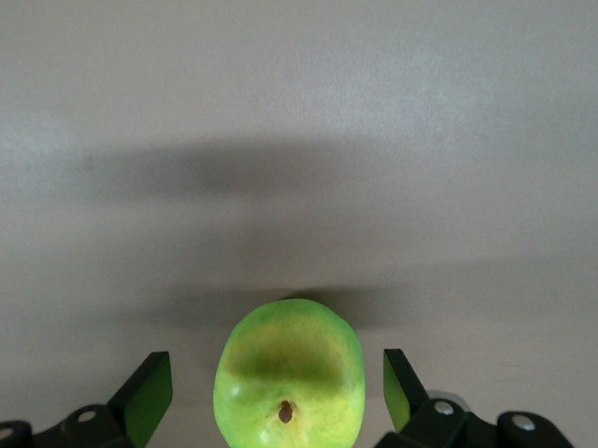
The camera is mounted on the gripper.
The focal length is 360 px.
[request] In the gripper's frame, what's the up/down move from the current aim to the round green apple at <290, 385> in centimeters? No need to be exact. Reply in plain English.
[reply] You need 1 centimetre down.
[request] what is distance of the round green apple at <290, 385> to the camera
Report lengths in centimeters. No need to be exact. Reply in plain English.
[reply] Maybe 16 centimetres.
